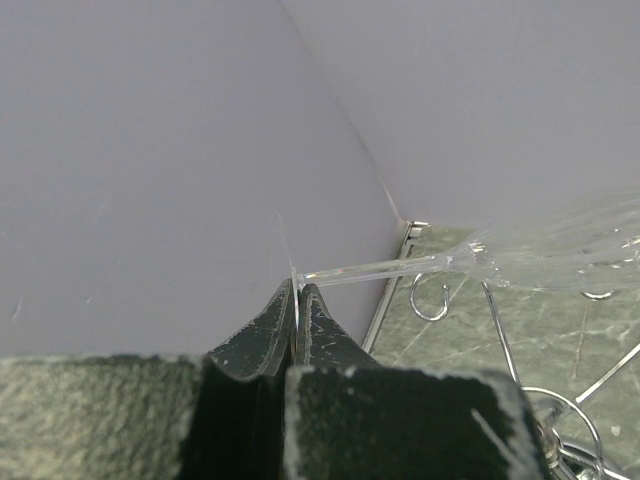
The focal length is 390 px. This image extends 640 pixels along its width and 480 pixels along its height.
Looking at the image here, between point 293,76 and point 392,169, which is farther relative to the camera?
point 392,169

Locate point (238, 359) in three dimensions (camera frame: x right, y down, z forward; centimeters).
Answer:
(-1.6, 2.3, 7.6)

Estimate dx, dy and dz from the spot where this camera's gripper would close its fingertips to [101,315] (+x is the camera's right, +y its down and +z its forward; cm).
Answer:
(-19.4, 4.9, 20.8)

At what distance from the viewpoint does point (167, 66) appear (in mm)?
392

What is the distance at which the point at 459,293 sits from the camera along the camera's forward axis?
2.081 ft

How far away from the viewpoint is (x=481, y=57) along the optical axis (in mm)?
456

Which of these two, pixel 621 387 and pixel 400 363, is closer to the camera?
pixel 621 387

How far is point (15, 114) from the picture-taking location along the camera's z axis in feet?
0.986

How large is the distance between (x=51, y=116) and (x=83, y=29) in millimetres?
82

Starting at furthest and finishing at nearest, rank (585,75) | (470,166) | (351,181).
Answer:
(351,181) → (470,166) → (585,75)

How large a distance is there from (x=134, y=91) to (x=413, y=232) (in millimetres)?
557

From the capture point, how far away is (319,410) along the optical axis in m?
0.032

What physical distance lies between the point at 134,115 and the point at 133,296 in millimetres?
174

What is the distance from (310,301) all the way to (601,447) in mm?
488

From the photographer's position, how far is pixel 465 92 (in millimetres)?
502

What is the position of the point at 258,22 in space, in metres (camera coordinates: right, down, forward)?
(-0.074, -0.270, 0.476)

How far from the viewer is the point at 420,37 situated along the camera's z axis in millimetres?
469

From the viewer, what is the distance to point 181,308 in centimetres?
42.0

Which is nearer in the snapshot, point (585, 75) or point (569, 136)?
point (585, 75)

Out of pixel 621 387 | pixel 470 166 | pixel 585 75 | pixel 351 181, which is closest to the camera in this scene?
pixel 585 75

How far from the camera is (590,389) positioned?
0.472m

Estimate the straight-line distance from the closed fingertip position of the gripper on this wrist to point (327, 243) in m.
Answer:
0.461

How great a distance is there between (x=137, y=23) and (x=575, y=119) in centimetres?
49.3

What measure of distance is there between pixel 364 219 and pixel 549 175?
0.288m

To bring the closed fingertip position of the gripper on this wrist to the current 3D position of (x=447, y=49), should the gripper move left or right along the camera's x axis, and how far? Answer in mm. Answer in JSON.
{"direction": "right", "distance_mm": 161}

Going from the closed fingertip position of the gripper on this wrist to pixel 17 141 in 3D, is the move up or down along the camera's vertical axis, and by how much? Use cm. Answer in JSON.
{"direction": "up", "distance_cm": 9.7}

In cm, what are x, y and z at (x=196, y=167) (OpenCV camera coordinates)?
(-13.3, -8.1, 42.4)
